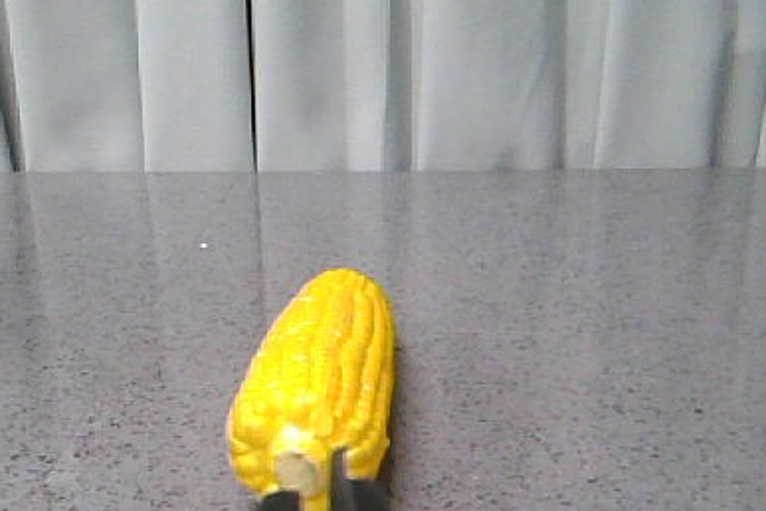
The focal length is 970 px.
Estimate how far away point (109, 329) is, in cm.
47.1
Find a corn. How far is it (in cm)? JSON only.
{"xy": [313, 397], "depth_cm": 29.3}
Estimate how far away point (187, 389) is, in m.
0.405
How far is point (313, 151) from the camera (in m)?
0.778
